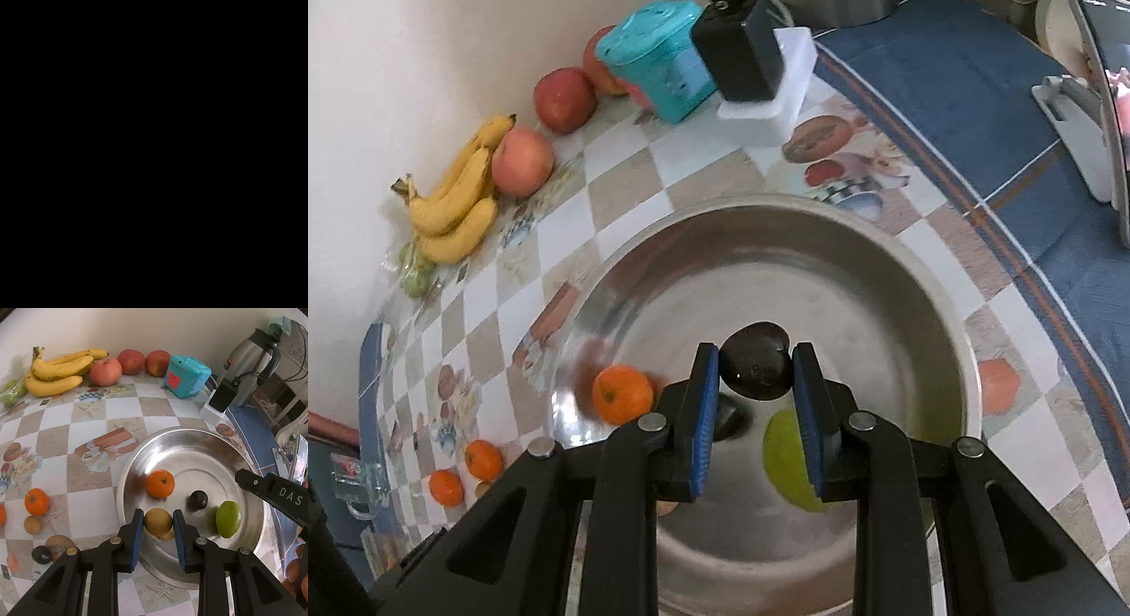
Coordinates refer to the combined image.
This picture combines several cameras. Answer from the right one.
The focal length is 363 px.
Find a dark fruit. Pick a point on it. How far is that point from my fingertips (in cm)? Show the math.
Where the fingertips would meet: pixel (753, 361), depth ≈ 12.9 cm
Dark fruit: pixel (756, 366), depth ≈ 11.3 cm
Ahead = object depth - fingertip depth = 11.3 - 12.9 = -1.6 cm
Right of the fingertips ≈ 0.1 cm
Down from the fingertips ≈ -0.3 cm
Total distance = √(ahead² + right² + down²) = √((-1.6)² + 0.1² + (-0.3)²) = 1.6 cm
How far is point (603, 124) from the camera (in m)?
0.334
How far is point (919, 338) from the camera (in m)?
0.153
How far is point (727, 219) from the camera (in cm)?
20.1
